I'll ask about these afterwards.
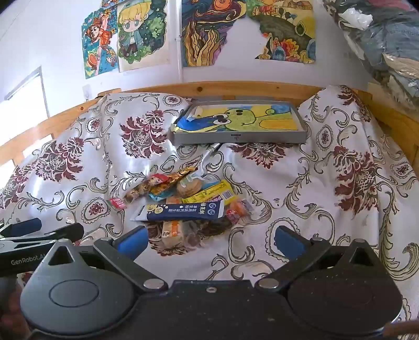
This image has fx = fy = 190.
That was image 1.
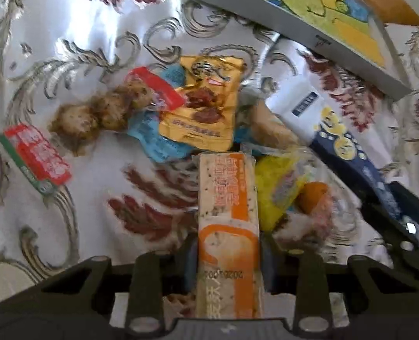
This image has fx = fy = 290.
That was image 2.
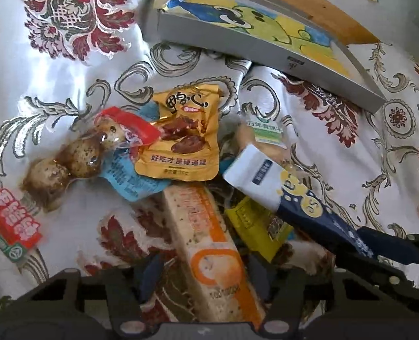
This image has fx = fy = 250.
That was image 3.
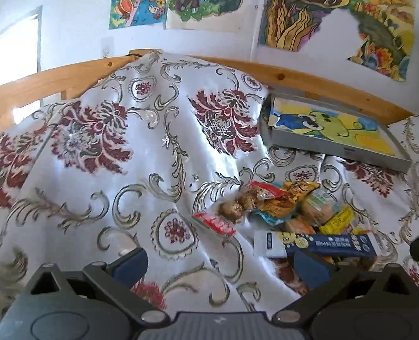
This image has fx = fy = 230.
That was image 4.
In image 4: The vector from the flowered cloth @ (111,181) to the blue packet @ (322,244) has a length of 285 millimeters.
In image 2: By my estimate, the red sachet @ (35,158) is 163 millimeters from the camera.
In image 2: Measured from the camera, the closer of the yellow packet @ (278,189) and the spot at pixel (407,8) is the yellow packet @ (278,189).
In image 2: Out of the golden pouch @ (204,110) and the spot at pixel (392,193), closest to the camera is the spot at pixel (392,193).
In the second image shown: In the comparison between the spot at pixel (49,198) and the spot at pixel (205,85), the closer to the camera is the spot at pixel (49,198).
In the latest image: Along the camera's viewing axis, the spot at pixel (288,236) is 265 millimeters out.
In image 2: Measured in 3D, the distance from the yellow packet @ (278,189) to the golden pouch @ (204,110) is 93 millimeters.
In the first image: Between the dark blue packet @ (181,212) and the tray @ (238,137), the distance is 253 millimeters.
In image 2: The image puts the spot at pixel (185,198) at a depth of 225 millimeters.
